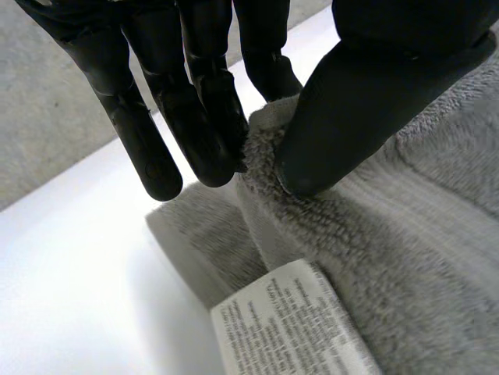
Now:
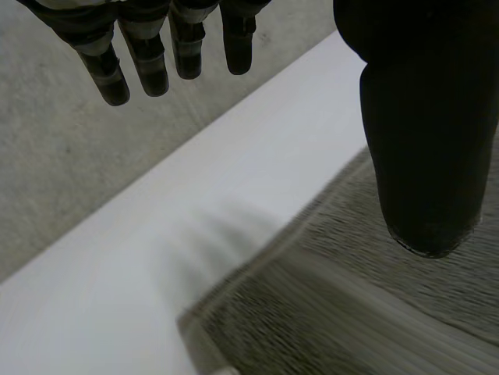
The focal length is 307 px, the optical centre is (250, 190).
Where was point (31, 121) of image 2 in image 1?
[24, 74]
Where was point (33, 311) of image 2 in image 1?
[26, 231]
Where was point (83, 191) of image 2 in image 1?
[68, 142]
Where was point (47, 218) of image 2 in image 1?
[34, 163]
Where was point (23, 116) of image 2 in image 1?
[17, 69]
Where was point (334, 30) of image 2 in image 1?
[304, 19]
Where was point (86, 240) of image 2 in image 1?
[70, 182]
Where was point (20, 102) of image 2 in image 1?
[14, 56]
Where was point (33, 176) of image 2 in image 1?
[24, 124]
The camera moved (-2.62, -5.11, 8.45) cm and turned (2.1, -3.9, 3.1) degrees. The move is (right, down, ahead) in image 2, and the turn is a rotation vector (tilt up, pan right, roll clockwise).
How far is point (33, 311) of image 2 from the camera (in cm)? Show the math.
Match in image 1: (26, 231)
Lens distortion: small
Corrected for the turn = (26, 231) rotated by (-2.1, 3.9, -3.1) degrees = (58, 251)
Parallax in y = 251 - 311 = -60 px
Pixels from centre = 251 - 190 = 61 px
Depth = (focal length * move down - pixels from centre * move ahead) / parallax = (307 * (-5.11) - 61 * 8.45) / (-60) = (-1568.77 - 515.45) / (-60) = -2084.22 / (-60) = 34.7 cm
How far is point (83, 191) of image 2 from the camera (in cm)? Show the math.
Match in image 1: (68, 142)
Lens distortion: small
Corrected for the turn = (68, 142) rotated by (-2.1, 3.9, -3.1) degrees = (94, 164)
Parallax in y = 164 - 191 = -27 px
Pixels from centre = 164 - 190 = -26 px
Depth = (focal length * move down - pixels from centre * move ahead) / parallax = (307 * (-5.11) - (-26) * 8.45) / (-27) = (-1568.77 - (-219.7)) / (-27) = -1349.07 / (-27) = 50.0 cm
